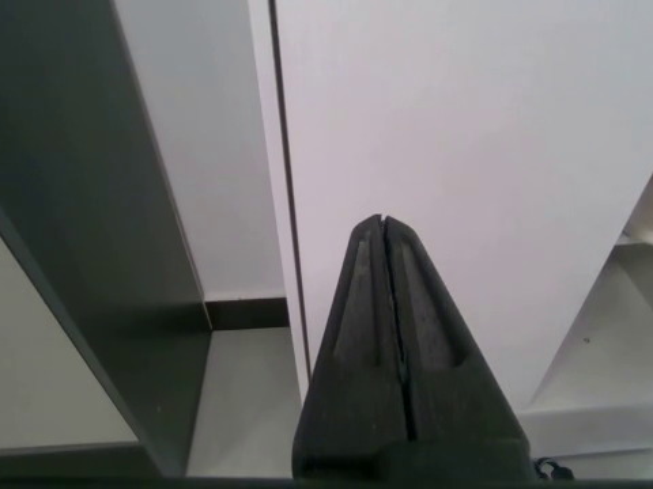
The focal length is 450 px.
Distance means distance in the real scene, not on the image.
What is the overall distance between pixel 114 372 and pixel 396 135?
371 mm

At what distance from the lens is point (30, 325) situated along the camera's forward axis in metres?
0.379

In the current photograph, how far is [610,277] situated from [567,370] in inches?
7.90

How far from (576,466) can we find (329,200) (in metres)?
0.623

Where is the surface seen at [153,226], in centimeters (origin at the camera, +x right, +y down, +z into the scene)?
(-22.0, -2.2, 58.0)

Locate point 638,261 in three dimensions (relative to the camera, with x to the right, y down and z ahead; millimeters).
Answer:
(491, 27, 684)

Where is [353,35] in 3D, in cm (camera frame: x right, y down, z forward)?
(1.4, -10.9, 23.7)

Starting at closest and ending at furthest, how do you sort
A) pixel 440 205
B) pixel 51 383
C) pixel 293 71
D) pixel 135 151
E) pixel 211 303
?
pixel 293 71
pixel 440 205
pixel 51 383
pixel 135 151
pixel 211 303

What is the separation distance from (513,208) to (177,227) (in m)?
0.505

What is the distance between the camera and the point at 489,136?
11.13 inches

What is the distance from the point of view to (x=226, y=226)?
2.319 ft

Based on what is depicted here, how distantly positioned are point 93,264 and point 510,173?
14.78 inches

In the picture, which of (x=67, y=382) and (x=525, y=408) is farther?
(x=525, y=408)

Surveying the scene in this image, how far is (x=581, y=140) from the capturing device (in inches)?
11.38

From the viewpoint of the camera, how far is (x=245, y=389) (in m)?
0.759

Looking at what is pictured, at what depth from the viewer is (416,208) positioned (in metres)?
0.317

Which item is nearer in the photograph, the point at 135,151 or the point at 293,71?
the point at 293,71

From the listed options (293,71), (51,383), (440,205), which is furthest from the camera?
(51,383)

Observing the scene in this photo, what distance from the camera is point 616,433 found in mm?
618

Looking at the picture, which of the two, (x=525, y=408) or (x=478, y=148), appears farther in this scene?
(x=525, y=408)

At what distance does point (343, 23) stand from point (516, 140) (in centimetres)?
13.4

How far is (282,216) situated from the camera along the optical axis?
1.014 ft

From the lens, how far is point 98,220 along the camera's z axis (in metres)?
0.445
